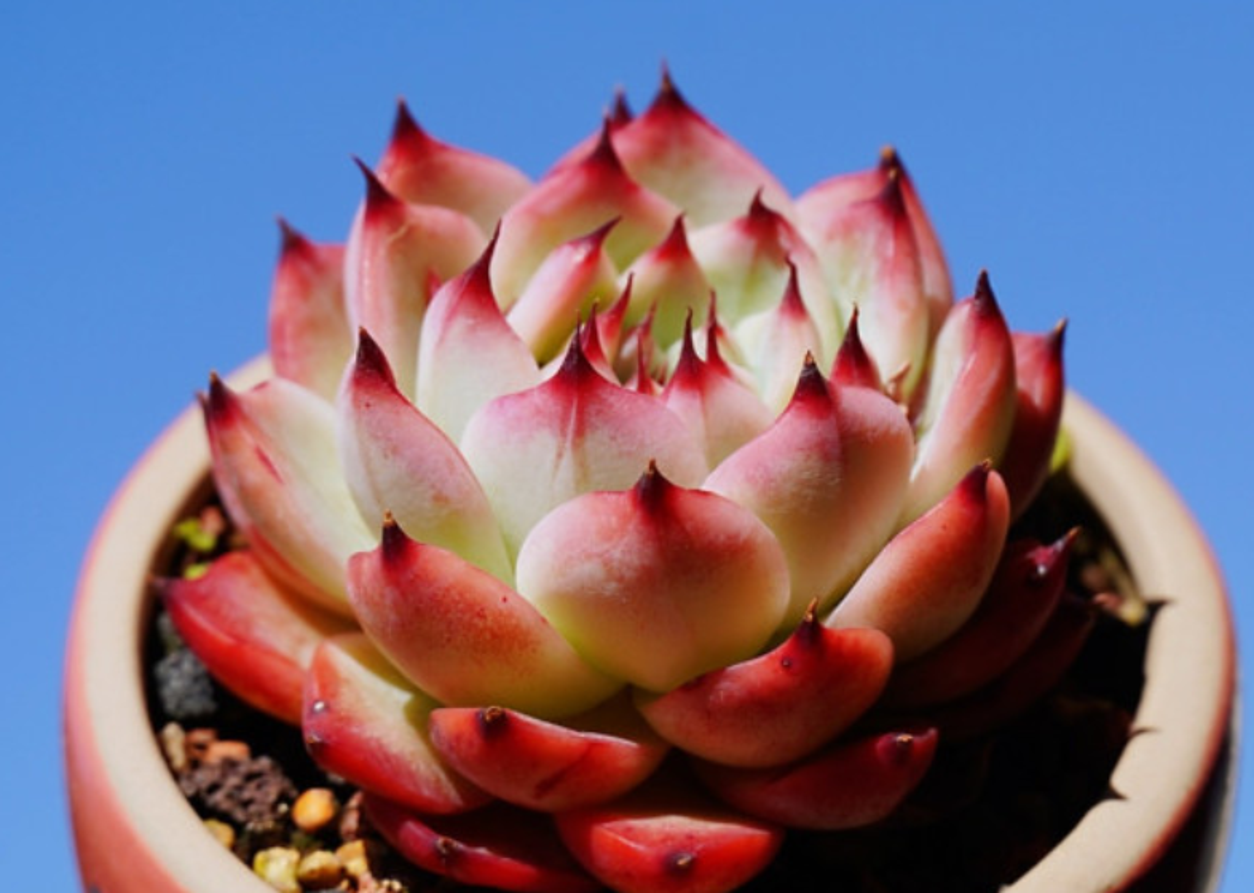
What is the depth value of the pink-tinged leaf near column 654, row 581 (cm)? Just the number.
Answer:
21.2
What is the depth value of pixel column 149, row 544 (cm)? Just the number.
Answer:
25.9
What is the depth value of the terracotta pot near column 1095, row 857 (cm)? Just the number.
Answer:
22.5
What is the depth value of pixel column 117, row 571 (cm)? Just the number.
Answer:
25.6
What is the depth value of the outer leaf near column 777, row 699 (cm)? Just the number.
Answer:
21.3
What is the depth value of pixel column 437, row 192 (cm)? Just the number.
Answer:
24.5
